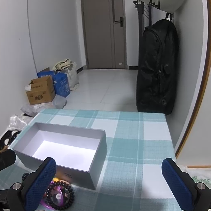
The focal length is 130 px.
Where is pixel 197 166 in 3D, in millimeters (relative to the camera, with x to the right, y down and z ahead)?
(451, 283, 443)

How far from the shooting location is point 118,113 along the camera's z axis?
0.397m

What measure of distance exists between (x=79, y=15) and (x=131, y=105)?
212.7cm

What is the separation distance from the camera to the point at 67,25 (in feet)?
5.835

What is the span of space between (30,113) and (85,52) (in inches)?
72.24

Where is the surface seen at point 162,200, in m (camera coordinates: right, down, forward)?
(0.097, 0.155, 0.151)

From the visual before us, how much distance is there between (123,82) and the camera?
5.992 feet

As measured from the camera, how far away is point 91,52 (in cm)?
246.1

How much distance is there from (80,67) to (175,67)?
2.354 metres

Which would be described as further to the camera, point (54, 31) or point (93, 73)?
point (93, 73)

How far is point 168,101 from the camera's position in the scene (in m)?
0.466

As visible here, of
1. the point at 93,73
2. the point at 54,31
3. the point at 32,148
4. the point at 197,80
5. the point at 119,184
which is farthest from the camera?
the point at 93,73

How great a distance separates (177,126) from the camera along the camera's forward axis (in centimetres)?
43.8

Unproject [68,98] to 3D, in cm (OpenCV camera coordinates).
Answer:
(-45.0, -9.8, 150.0)

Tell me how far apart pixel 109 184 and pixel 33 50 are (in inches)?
59.10

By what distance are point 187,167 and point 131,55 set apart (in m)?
2.259

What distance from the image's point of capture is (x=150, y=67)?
0.441 meters

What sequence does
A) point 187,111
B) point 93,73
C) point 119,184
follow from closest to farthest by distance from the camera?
1. point 119,184
2. point 187,111
3. point 93,73

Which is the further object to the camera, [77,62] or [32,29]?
[77,62]

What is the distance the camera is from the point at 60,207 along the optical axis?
0.484 ft

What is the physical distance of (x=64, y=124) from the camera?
36.8 centimetres

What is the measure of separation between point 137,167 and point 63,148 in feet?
0.576
